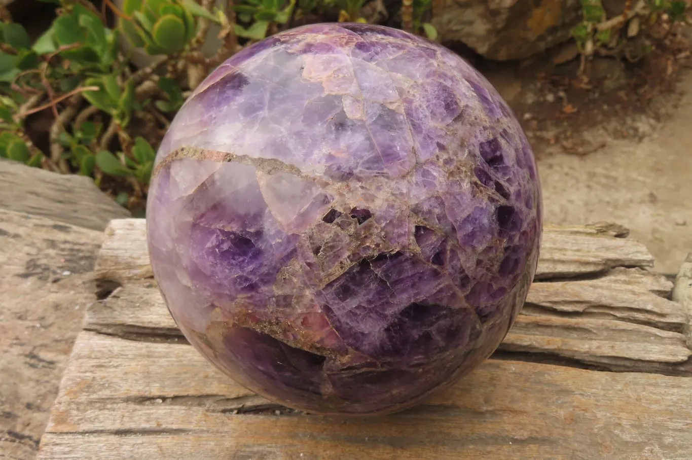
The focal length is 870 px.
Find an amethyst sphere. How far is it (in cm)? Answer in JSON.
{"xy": [346, 217], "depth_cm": 31.3}
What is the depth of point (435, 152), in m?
0.32
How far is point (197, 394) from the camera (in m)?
0.40
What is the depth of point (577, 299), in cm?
43.7
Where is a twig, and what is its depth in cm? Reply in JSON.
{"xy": [56, 101], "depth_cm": 55.6}
